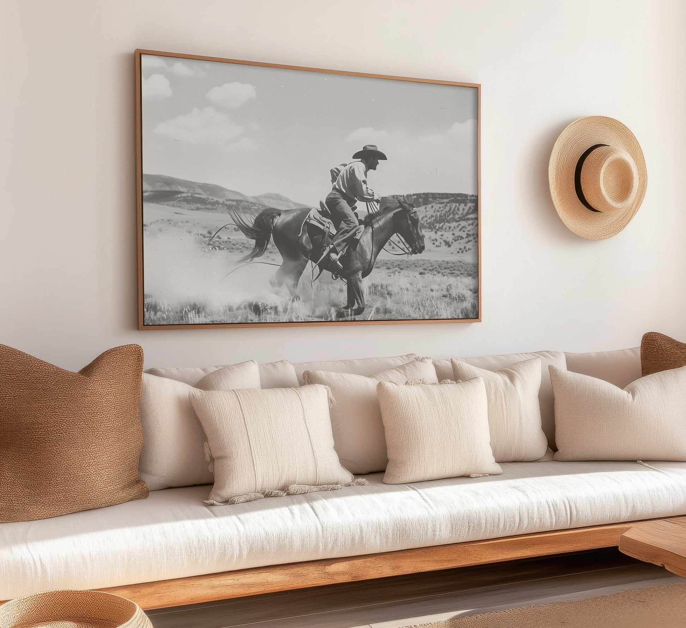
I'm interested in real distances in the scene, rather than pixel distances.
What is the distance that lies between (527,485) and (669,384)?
83 cm

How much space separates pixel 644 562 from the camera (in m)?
2.67

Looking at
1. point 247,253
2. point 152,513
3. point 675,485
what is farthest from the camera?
point 247,253

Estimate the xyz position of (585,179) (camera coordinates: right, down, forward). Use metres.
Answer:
(1.22, -0.67, 3.31)

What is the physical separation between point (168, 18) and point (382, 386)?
1765mm

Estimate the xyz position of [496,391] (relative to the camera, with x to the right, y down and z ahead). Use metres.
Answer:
(0.63, 0.32, 2.72)

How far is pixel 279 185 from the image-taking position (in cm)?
291

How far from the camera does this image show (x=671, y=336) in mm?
3609

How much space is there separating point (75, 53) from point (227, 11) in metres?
0.66

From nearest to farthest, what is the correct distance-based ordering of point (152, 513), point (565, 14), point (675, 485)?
point (152, 513)
point (675, 485)
point (565, 14)

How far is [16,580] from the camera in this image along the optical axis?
1756 mm

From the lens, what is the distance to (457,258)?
319 cm

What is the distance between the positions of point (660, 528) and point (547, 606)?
0.47 meters

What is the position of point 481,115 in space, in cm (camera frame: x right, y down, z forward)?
(68, -97, 323)

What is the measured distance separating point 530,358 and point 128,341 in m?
1.77

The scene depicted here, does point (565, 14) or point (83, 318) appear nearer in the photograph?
point (83, 318)

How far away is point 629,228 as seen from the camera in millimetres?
3508

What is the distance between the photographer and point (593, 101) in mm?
3441

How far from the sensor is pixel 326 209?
2.98 meters

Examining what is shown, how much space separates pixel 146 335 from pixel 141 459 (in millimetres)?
609

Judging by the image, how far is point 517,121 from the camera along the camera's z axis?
3.31m

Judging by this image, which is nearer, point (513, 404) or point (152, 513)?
point (152, 513)
